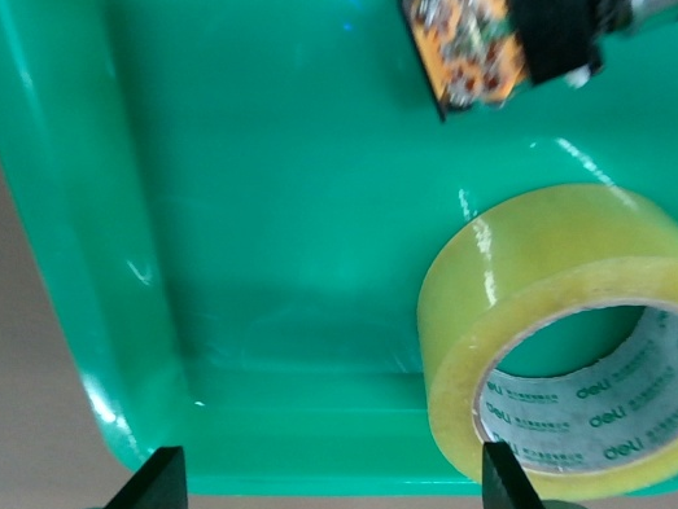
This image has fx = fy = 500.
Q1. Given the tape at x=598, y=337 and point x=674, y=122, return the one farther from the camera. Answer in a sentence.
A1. That would be the tape at x=598, y=337.

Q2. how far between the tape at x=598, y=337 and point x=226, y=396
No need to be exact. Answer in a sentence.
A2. It comes to 16 centimetres.

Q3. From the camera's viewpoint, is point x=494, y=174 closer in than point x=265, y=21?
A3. no

